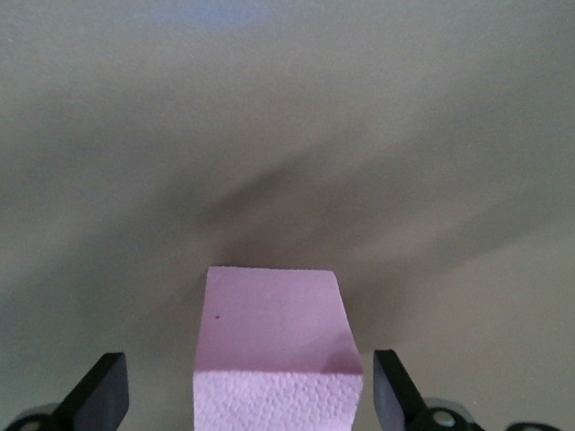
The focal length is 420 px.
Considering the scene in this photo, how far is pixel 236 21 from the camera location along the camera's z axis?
14.5cm

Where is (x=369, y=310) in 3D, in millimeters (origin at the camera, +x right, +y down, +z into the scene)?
(41, 47, 211)

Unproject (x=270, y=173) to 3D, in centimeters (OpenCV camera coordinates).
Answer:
(-0.7, -1.7, 17.3)

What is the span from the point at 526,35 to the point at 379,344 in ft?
0.51

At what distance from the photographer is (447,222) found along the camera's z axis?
18.9cm

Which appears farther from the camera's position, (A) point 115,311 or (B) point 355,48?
(A) point 115,311

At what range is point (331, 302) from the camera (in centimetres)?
17.1

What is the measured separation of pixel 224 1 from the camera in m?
0.14

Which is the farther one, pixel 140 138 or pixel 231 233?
pixel 231 233

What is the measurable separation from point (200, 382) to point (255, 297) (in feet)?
0.15

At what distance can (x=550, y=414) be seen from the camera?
257mm

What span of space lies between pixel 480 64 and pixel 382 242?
83 millimetres

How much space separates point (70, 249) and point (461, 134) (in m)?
0.17

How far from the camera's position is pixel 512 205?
18.7 centimetres

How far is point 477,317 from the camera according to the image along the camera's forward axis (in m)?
0.22

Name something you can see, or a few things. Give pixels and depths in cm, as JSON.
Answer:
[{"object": "pink cube", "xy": [271, 366], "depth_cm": 13.7}]

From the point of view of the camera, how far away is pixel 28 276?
0.619 feet

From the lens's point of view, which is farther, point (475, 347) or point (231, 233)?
point (475, 347)
